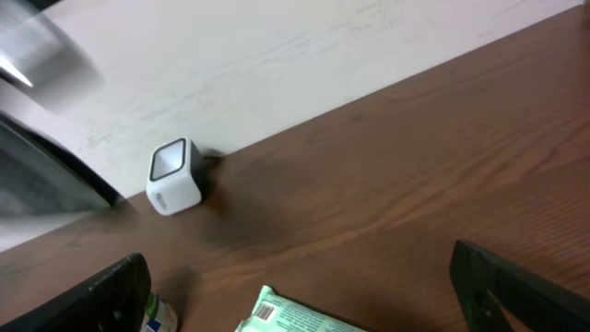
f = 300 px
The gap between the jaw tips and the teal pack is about 18.0 cm.
